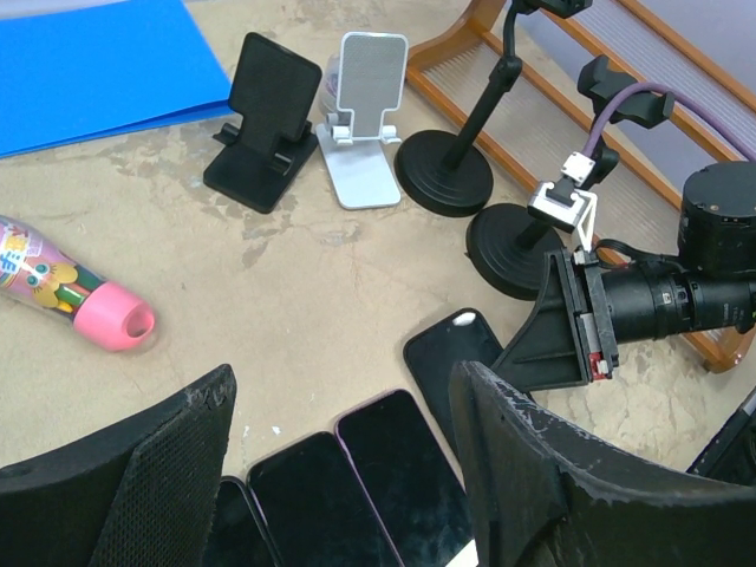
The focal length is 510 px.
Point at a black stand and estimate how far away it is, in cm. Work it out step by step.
Location: (255, 165)
Endpoints: (245, 205), (292, 54)
Size in pixels = √((292 − 245)² + (205 − 54)²) = 158 px
Physical size ≈ 13.5 cm
Distance from the camera = focal length × physical size ÷ size in pixels = 510 × 13.5 ÷ 158 = 43.6 cm
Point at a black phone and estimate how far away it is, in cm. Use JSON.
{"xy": [457, 339], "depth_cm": 44.9}
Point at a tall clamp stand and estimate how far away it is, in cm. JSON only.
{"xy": [513, 239], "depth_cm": 52.0}
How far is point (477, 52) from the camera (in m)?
0.684
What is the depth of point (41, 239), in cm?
35.1
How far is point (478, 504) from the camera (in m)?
0.129
